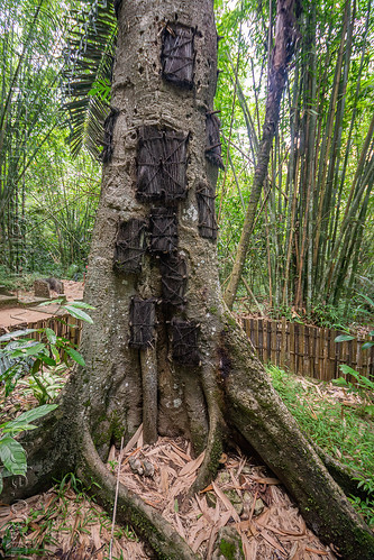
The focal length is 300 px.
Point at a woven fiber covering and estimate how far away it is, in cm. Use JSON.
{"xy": [161, 164], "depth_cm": 228.9}
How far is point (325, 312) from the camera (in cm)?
413.7
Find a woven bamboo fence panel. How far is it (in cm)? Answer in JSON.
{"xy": [307, 348], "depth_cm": 391.1}
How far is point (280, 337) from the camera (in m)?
4.082
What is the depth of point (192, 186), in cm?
242.5
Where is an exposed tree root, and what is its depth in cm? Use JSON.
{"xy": [212, 433], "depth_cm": 225.5}
